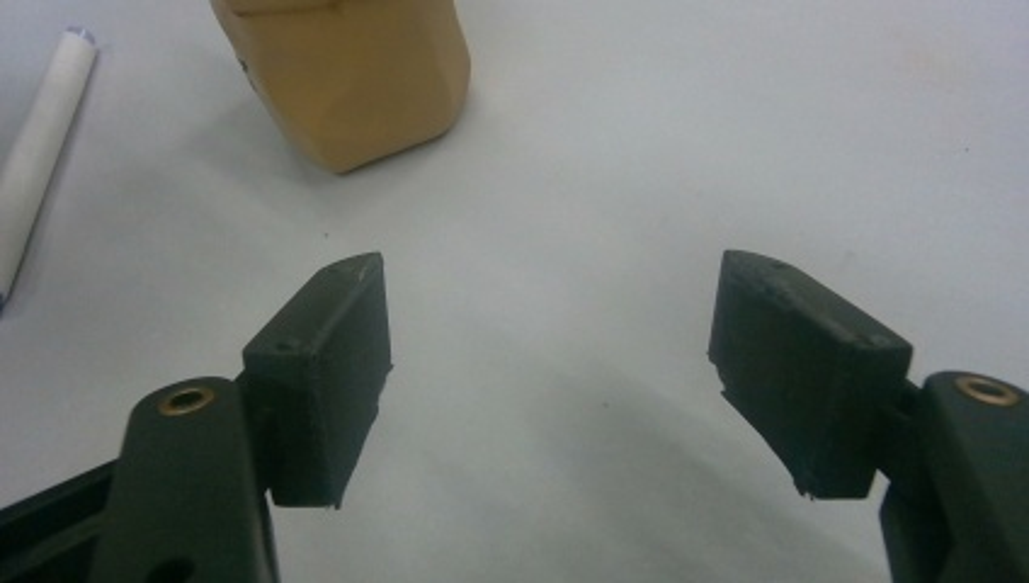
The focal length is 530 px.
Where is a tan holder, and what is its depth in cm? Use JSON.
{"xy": [357, 78], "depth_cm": 15.1}
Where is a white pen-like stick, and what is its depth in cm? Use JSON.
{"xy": [42, 134], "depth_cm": 19.4}
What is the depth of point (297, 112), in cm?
15.6
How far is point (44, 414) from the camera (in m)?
0.14
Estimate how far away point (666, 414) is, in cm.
12.9
